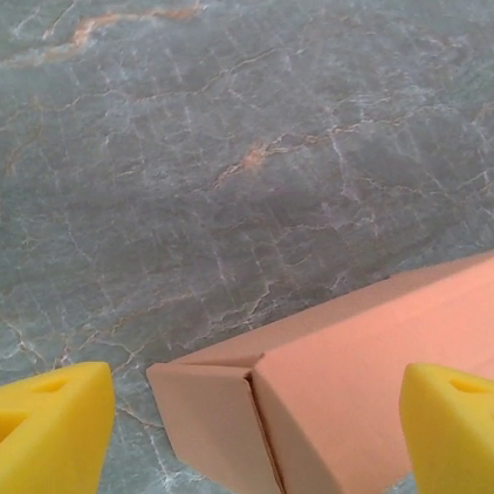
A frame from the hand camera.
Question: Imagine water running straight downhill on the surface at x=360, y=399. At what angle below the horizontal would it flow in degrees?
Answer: 27°

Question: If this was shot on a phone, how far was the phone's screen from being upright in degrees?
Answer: 61°

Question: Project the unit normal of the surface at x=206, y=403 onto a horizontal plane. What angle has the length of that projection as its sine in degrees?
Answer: 90°

